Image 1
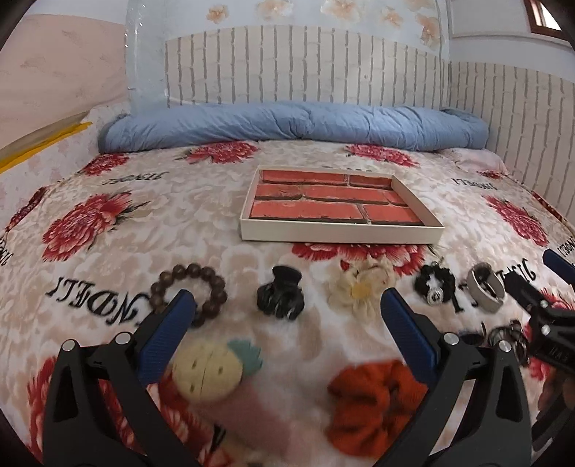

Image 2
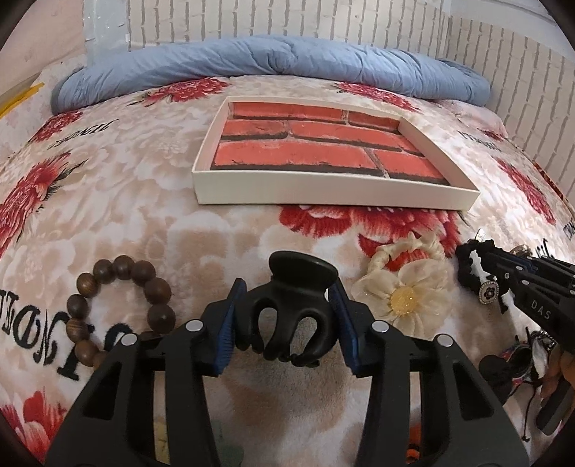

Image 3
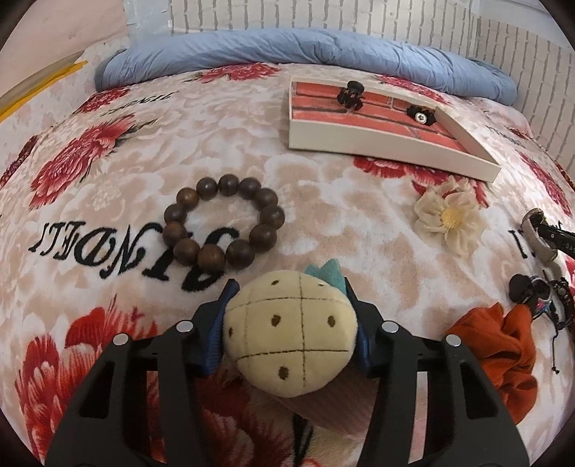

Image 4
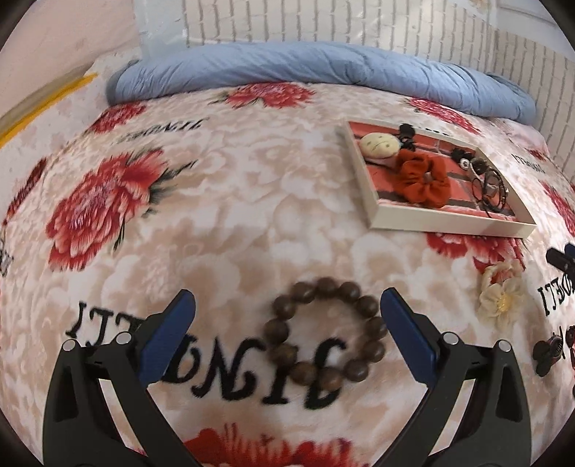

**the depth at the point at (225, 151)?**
12.9 in

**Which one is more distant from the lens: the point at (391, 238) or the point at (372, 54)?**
the point at (372, 54)

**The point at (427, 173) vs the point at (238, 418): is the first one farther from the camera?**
yes

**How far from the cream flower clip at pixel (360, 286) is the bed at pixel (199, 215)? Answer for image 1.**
11.4 in

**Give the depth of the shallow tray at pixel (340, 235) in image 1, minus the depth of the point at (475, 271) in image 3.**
6.8 in

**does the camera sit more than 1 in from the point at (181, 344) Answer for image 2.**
yes

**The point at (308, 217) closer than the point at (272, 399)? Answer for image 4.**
no

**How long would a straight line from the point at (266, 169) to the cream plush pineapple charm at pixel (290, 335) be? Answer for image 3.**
6.8 in

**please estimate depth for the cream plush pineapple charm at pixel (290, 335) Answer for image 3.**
2.8 in

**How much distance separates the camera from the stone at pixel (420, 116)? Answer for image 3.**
13.4 in

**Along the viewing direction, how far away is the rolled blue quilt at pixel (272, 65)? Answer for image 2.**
23.3 in

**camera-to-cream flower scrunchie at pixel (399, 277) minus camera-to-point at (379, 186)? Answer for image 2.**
-2.2 in

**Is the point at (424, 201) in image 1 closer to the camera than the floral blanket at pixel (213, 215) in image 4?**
no

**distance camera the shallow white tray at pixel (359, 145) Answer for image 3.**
8.9 in

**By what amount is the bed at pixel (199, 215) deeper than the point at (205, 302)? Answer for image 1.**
6.2 in

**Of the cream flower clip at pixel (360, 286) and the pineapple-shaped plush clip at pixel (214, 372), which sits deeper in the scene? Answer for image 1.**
the cream flower clip

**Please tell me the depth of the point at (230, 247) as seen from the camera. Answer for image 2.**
6.6 in

